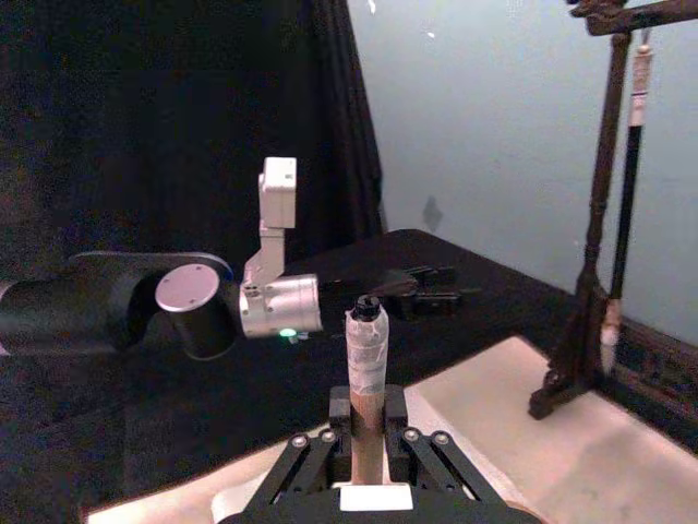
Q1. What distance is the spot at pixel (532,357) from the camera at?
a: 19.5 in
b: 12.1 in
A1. a

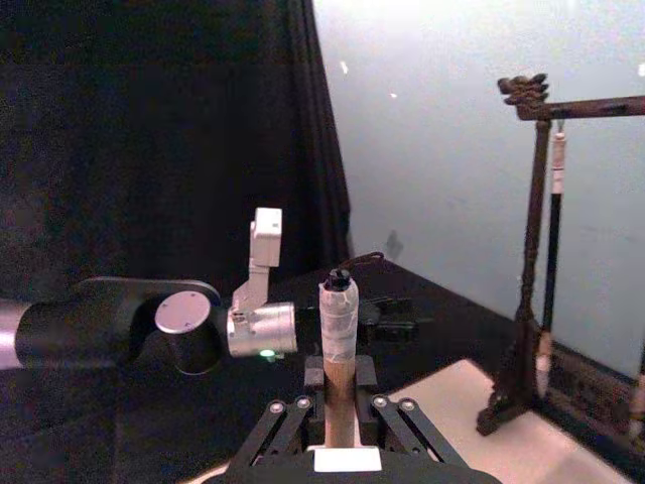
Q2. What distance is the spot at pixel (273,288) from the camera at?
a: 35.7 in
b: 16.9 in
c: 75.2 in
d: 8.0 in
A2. a

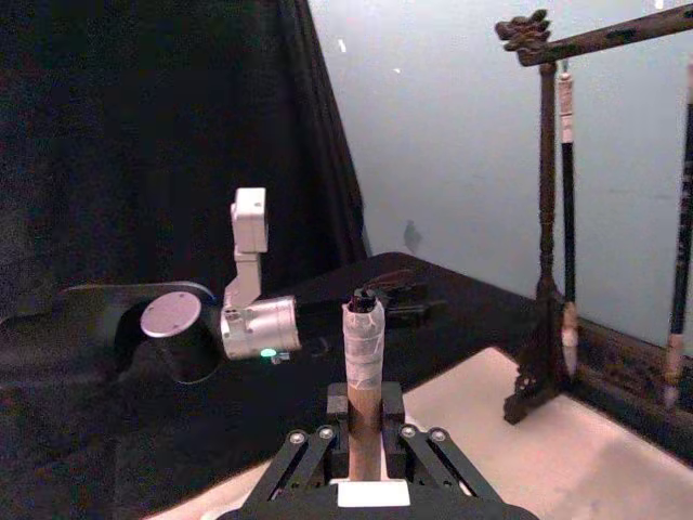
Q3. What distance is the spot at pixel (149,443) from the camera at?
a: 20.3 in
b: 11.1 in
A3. a

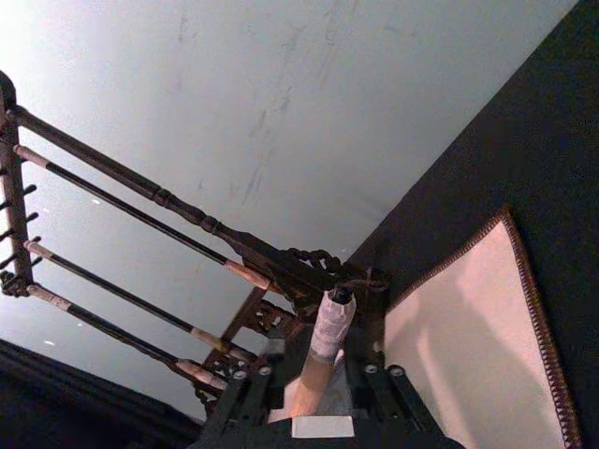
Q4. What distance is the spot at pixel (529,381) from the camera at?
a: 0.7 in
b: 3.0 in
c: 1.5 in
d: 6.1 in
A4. d

